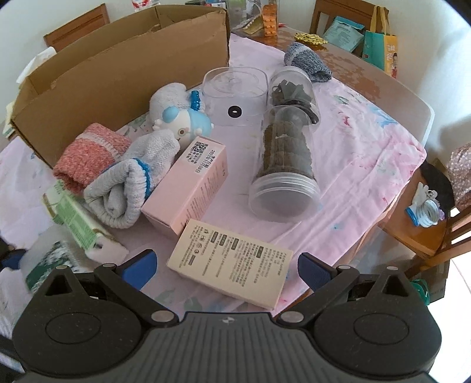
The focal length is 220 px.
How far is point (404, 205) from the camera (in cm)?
54.4
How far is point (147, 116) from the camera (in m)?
0.251
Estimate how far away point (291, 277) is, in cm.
15.1
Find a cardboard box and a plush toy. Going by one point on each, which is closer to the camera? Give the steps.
Cardboard box: pixel (244, 267), depth ≈ 13.5 cm
Plush toy: pixel (188, 124), depth ≈ 17.9 cm
Depths: 13.5 < 17.9
Answer: cardboard box
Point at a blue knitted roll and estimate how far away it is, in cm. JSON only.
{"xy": [300, 56], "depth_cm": 25.8}
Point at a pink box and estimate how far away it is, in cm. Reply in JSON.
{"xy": [184, 196], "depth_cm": 14.9}
